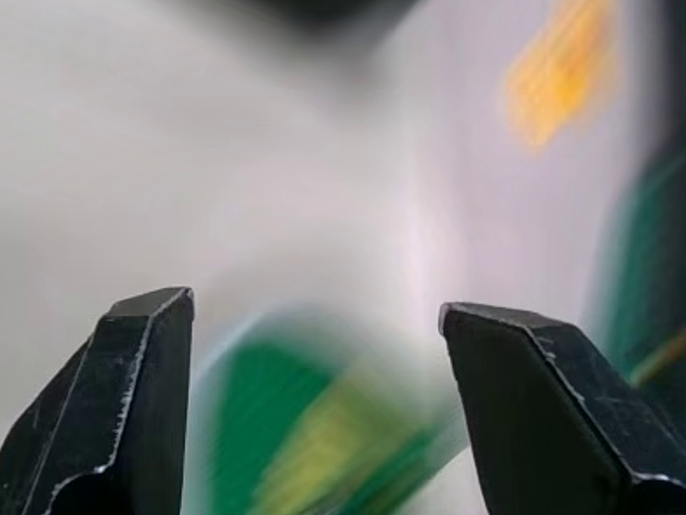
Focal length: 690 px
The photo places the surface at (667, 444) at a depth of 7 cm.
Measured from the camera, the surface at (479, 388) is 10 cm away.
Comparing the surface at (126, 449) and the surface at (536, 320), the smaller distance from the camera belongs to the surface at (126, 449).
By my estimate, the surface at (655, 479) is 6 cm from the camera.
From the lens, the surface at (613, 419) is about 7 cm away.
